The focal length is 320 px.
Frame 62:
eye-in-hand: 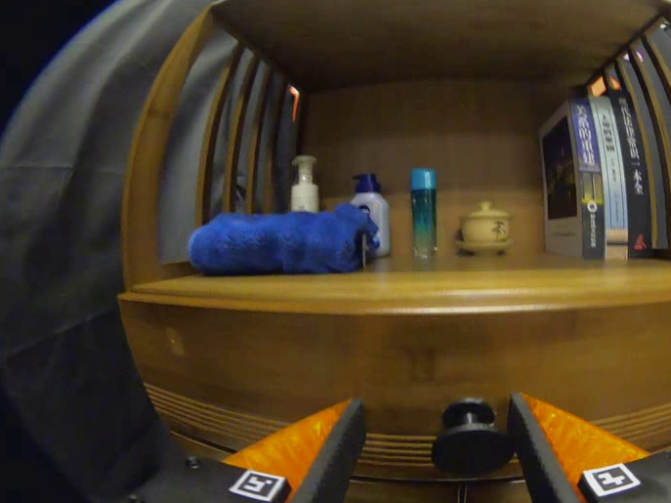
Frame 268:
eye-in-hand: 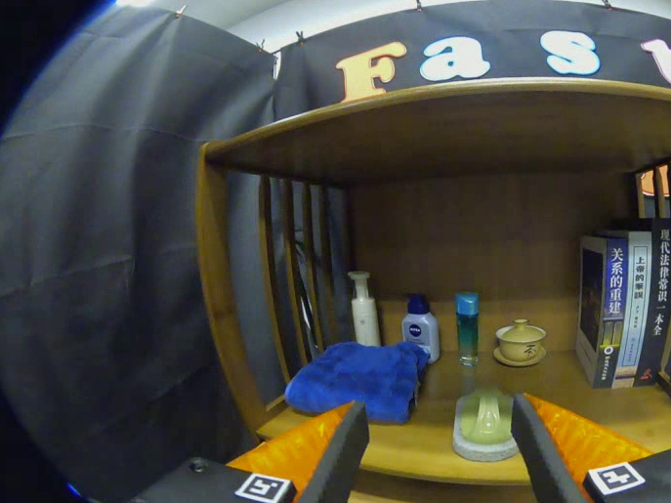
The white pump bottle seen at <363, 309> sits 606mm from the camera.
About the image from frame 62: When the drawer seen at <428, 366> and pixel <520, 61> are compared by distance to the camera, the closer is the drawer seen at <428, 366>.
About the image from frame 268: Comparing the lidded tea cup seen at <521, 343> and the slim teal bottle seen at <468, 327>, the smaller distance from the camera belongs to the lidded tea cup.
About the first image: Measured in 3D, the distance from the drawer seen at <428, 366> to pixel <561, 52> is 570mm.
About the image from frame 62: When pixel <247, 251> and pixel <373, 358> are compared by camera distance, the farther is pixel <247, 251>.
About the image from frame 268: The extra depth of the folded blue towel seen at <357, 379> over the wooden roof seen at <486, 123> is 120mm.
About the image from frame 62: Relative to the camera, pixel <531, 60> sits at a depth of 383mm.
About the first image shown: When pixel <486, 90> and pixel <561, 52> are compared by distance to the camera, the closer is pixel <561, 52>.
